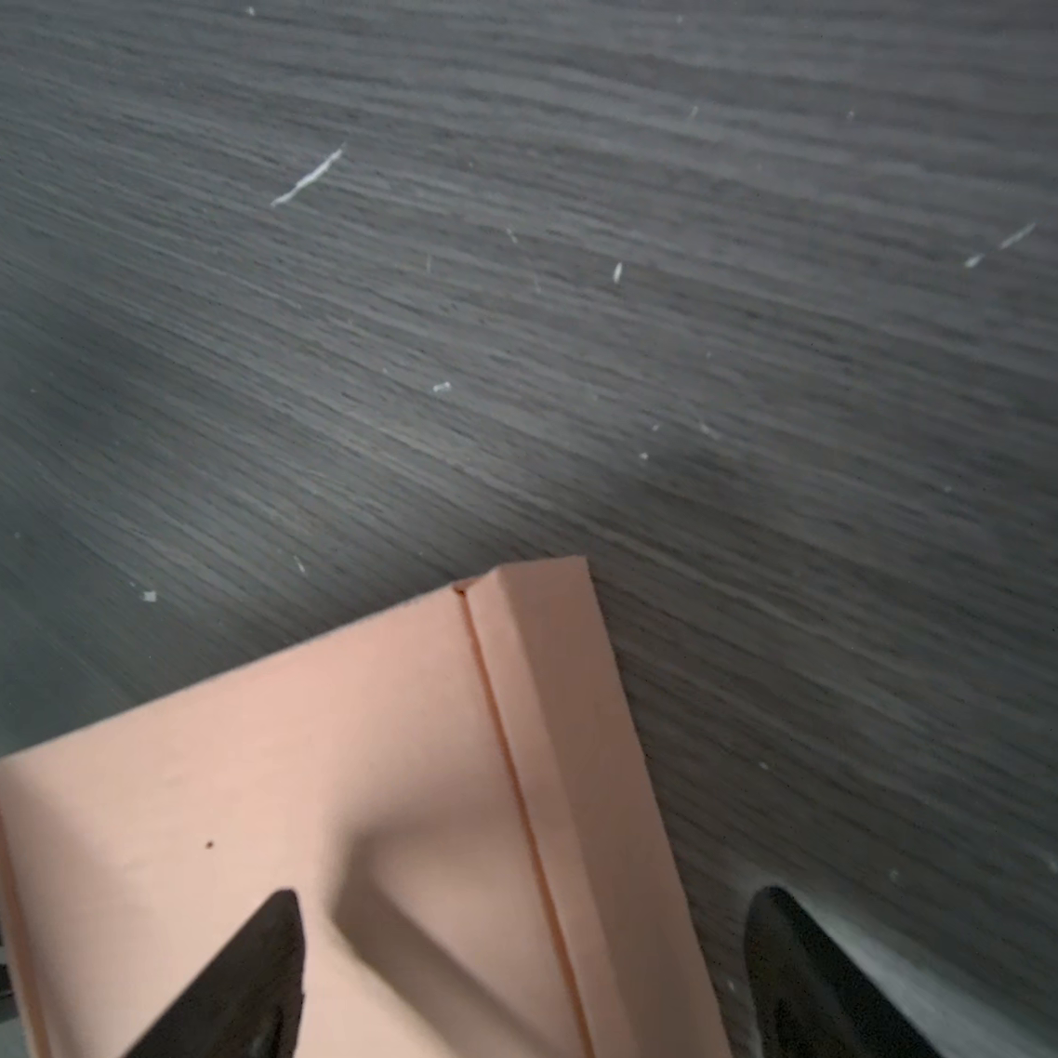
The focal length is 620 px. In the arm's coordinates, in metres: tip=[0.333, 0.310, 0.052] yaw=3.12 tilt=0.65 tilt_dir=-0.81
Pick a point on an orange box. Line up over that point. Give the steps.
Orange box: pixel (405, 769)
Where the gripper would land: (522, 920)
Error right in the image ≈ -0.015 m
Error up in the image ≈ 0.022 m
Image right, in the arm's axes = (cos(yaw), sin(yaw)) = (cos(3.12), sin(3.12)) = (-1.000, 0.022)
Image up, in the arm's axes = (-sin(yaw), cos(yaw)) = (-0.022, -1.000)
Move = error right × image right + error up × image up = -0.015 × (-1.000, 0.022) + 0.022 × (-0.022, -1.000) = (0.015, -0.022) m
Goal = tip + move = (0.333, 0.310) + (0.015, -0.022) = (0.348, 0.288) m
Length of the move = √(0.015² + (-0.022)²) = 0.027 m
Lined up before moving (within 0.02 m)? 0.027 ≥ 0.02, so no
